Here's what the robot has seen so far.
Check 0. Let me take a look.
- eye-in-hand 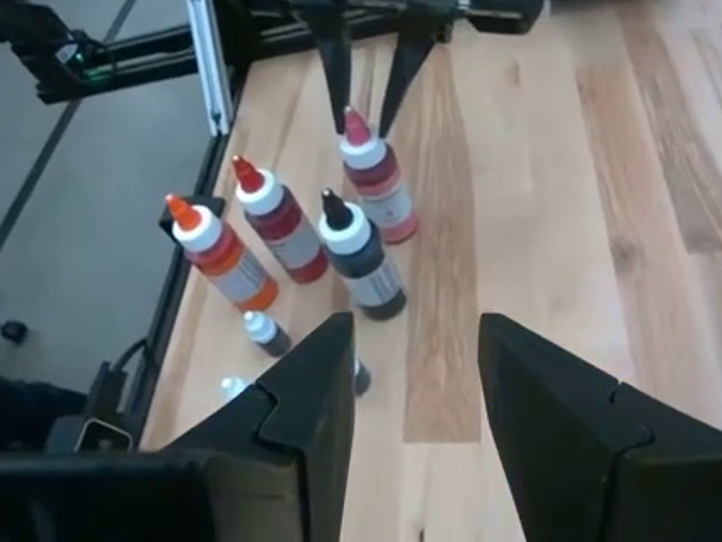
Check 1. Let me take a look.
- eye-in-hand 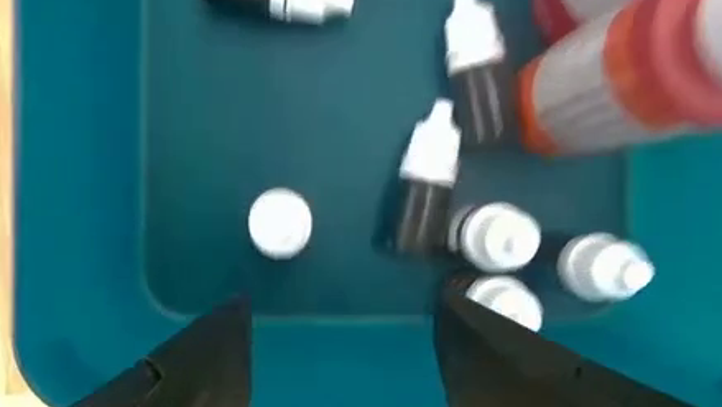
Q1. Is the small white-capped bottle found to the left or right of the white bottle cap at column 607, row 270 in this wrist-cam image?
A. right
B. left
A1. B.

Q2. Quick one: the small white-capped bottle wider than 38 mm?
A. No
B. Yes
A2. A.

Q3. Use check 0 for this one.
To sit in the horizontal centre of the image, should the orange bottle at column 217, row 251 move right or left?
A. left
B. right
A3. B.

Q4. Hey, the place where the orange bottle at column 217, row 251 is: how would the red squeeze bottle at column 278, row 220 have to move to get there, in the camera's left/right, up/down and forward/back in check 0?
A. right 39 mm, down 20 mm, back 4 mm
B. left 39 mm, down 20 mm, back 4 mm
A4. B.

